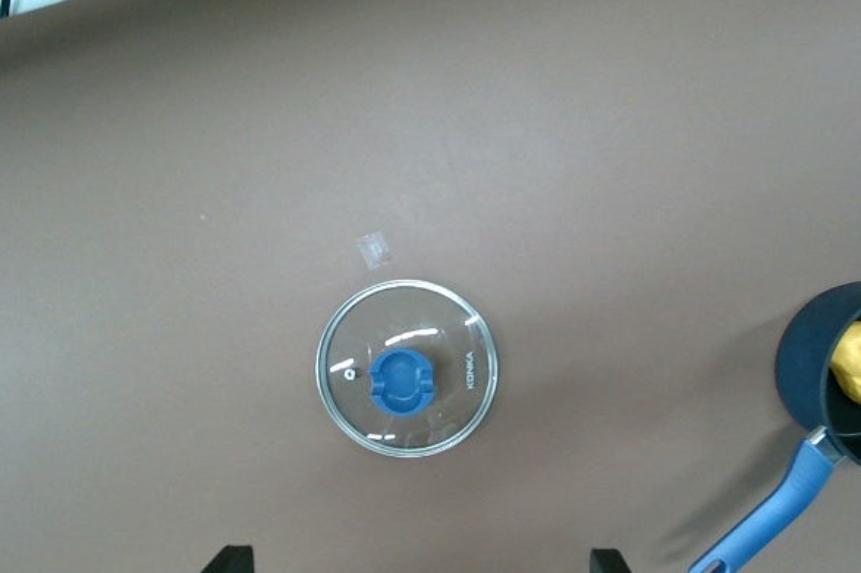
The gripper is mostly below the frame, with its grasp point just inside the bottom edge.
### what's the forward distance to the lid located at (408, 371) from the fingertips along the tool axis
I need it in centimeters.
Estimated 33.3 centimeters.

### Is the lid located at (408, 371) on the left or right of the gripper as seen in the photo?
left

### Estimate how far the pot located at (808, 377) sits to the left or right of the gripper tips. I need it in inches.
Best guess: 12.2 inches right.

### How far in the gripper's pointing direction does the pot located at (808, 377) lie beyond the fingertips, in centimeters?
32.6 centimeters ahead.

